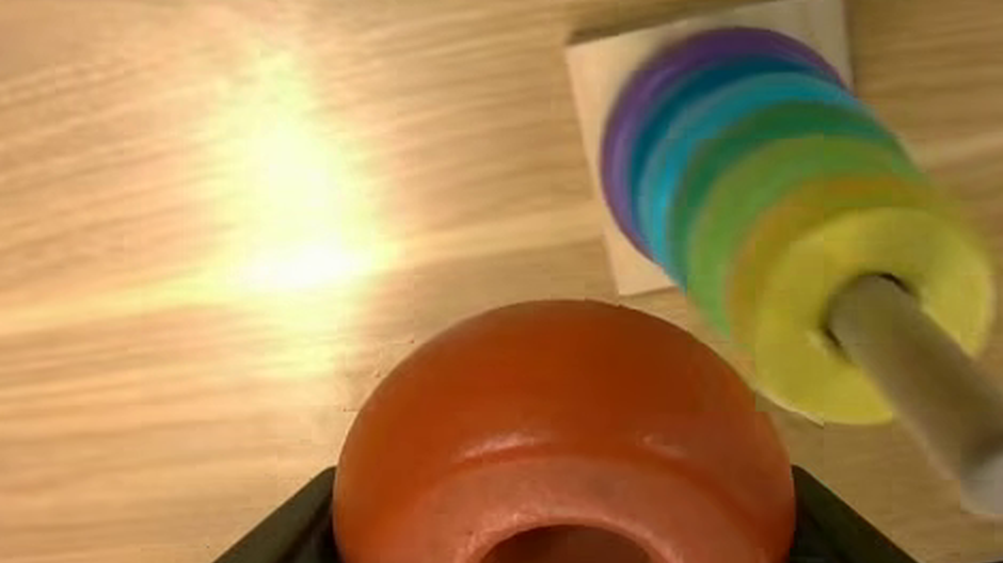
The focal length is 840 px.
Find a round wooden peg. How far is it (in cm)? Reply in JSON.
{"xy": [933, 389], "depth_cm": 11.8}
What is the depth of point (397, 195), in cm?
28.3
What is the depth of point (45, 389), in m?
0.305
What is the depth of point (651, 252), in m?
0.229
